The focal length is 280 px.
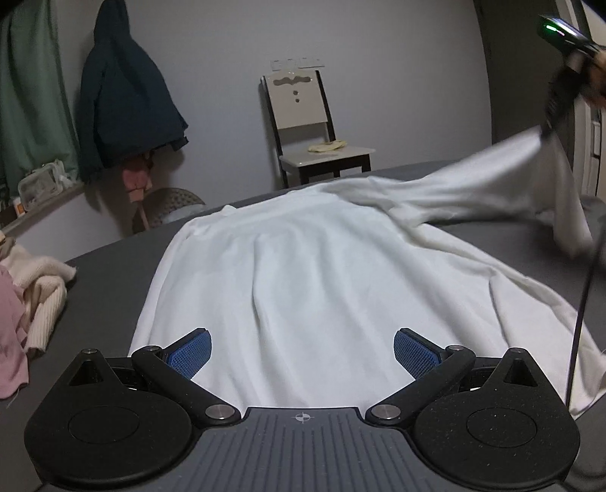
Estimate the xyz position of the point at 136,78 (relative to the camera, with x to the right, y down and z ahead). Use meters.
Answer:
(-0.772, -0.855, 0.936)

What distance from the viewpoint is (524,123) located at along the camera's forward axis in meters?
1.738

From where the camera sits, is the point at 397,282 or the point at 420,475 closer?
the point at 420,475

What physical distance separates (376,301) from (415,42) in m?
2.331

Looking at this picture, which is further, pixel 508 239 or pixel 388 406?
pixel 508 239

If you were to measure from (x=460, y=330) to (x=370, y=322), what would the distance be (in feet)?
0.240

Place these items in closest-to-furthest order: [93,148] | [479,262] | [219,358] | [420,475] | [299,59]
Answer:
[420,475] < [219,358] < [479,262] < [93,148] < [299,59]

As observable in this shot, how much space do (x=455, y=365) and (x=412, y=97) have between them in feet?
7.357

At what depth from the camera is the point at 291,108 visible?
151.4 centimetres

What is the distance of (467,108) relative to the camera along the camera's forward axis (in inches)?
75.84

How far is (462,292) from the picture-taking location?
0.224m

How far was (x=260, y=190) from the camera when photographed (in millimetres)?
1749

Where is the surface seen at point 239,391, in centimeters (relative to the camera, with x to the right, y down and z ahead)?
(-4.3, 8.6, 17.5)

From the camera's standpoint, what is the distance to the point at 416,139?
1896mm

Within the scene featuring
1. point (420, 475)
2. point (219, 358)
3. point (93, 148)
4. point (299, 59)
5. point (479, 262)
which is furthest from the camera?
point (299, 59)

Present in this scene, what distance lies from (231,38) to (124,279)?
1.651 metres

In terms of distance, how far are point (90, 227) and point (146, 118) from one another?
22.67 inches

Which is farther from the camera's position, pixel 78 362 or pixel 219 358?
pixel 219 358

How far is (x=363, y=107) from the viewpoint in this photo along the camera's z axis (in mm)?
1697

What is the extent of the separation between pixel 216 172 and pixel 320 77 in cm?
89.6

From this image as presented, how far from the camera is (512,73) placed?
1.599m

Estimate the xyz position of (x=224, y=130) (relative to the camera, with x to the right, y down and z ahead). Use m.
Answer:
(-0.471, -0.795, 1.523)

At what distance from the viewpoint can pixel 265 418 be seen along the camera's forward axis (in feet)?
0.198
